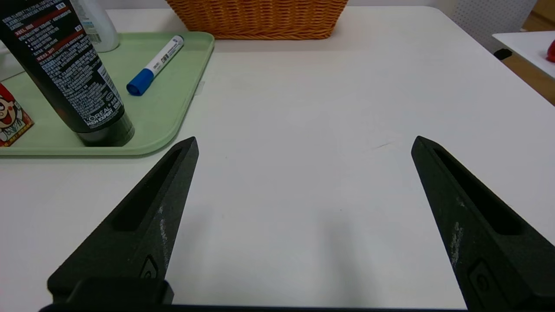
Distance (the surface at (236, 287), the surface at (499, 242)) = 138 millimeters
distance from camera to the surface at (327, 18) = 412 millimeters
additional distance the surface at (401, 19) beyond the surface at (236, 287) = 342 millimeters
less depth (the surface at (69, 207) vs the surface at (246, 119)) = The surface at (69, 207)
